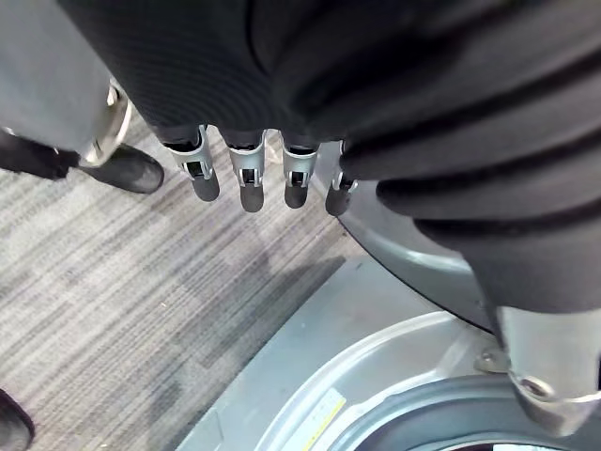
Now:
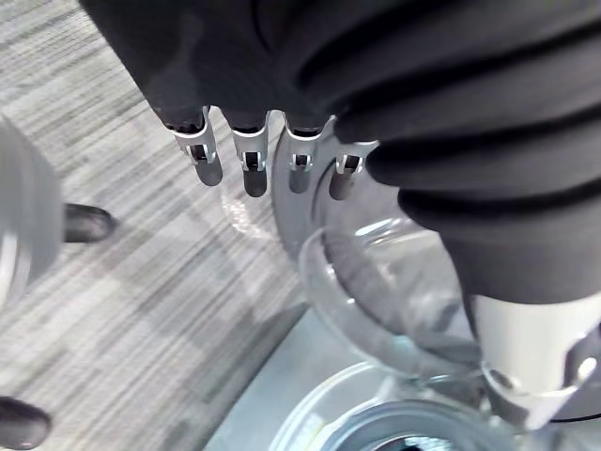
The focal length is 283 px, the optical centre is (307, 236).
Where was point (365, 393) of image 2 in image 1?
[415, 364]
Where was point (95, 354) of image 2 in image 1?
[65, 285]
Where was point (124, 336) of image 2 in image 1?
[101, 267]
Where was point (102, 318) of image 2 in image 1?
[74, 241]
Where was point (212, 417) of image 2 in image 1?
[212, 385]
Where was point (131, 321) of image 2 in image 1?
[110, 250]
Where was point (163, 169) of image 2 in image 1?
hidden
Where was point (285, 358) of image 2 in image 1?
[305, 318]
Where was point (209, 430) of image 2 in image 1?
[208, 401]
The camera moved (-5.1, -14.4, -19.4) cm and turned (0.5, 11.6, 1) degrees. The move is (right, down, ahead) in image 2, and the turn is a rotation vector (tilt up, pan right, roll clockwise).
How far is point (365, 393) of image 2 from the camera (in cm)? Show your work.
Match in image 1: (415, 364)
Lens distortion: small
With the camera's turn undone = (415, 364) rotated by (-0.5, -11.6, -1) degrees = (356, 359)
Disparity in y = 359 - 393 = -34 px
Pixels from centre = 359 - 236 = 123 px
Depth = (focal length * move down - pixels from centre * move ahead) / disparity = (283 * (-14.4) - 123 * (-19.4)) / (-34) = (-4075.2 - (-2386.2)) / (-34) = -1689 / (-34) = 49.7 cm
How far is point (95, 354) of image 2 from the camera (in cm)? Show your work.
Match in image 1: (65, 285)
Lens distortion: small
With the camera's turn undone = (65, 285) rotated by (-0.5, -11.6, -1) degrees = (-56, 305)
Disparity in x = -56 - 95 = -151 px
Pixels from centre = -56 - 307 = -363 px
Depth = (focal length * move right - pixels from centre * move ahead) / disparity = (283 * (-5.1) - (-363) * (-19.4)) / (-151) = (-1443.3 - 7042.2) / (-151) = -8485.5 / (-151) = 56.2 cm
